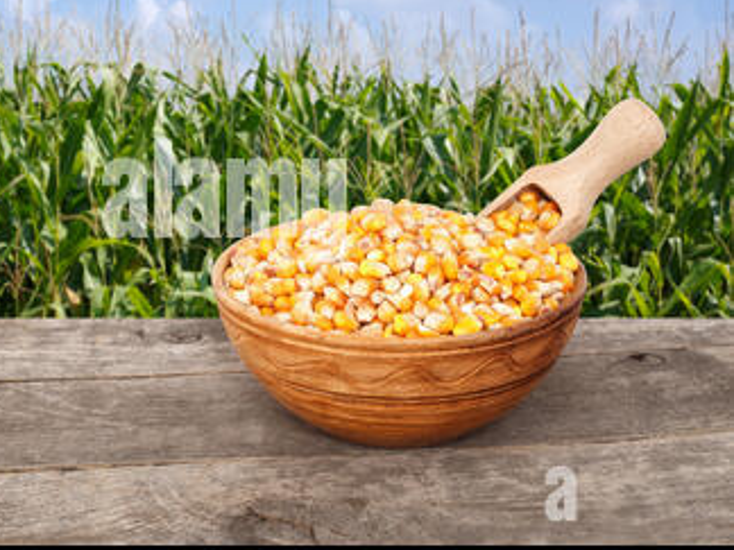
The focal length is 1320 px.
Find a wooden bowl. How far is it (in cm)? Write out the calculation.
Location: (395, 372)
Edge pixels: (245, 363), (544, 372)
Apparent size = √((544 - 245)² + (372 - 363)²) = 299 px
Real size ≈ 14.4 cm
Distance from the camera = focal length · real size / apparent size = 1320 · 14.4 / 299 = 63.6 cm
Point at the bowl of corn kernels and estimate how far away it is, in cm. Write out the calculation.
Location: (399, 313)
Edge pixels: (223, 322), (581, 304)
Apparent size = √((581 - 223)² + (322 - 304)²) = 358 px
Real size ≈ 17.5 cm
Distance from the camera = focal length · real size / apparent size = 1320 · 17.5 / 358 = 64.5 cm
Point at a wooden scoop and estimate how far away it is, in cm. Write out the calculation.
Location: (590, 166)
Edge pixels: (481, 213), (655, 116)
Apparent size = √((655 - 481)² + (213 - 116)²) = 199 px
Real size ≈ 11.4 cm
Distance from the camera = focal length · real size / apparent size = 1320 · 11.4 / 199 = 75.6 cm
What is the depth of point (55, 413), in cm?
71.7
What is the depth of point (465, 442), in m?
0.68
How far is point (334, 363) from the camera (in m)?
0.62
